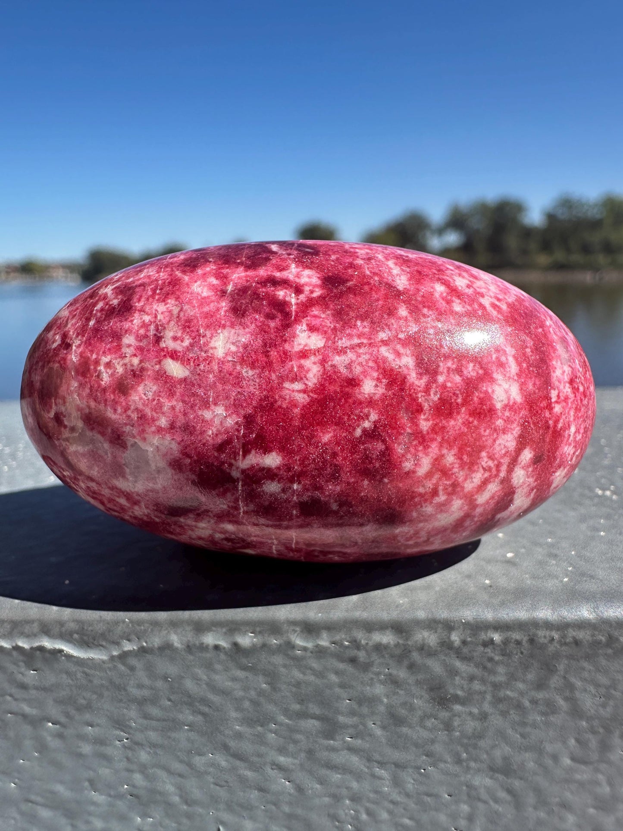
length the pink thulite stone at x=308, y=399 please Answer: 7.4 centimetres
